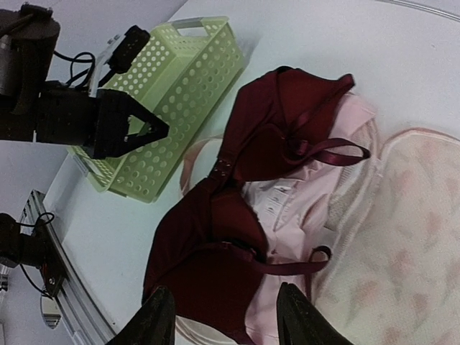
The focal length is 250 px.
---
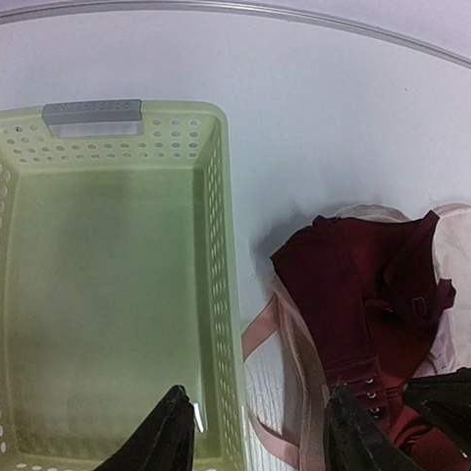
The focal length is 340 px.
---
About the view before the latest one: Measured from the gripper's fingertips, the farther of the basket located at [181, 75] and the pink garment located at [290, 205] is the basket.
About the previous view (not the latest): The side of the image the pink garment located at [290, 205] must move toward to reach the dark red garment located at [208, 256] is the left.
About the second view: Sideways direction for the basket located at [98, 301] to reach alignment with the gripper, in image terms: right.
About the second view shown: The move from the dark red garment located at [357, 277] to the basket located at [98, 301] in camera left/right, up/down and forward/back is 21cm to the left, 2cm down and 1cm back.
